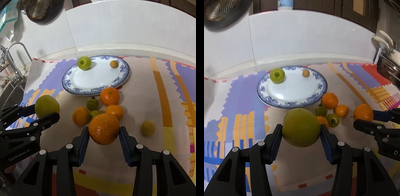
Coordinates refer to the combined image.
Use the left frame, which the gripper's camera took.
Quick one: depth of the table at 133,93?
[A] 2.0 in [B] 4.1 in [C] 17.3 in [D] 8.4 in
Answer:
D
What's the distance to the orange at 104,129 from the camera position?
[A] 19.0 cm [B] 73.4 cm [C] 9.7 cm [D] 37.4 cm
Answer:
C
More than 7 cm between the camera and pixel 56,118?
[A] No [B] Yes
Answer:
B
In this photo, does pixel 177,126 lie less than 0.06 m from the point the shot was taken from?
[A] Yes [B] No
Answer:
B
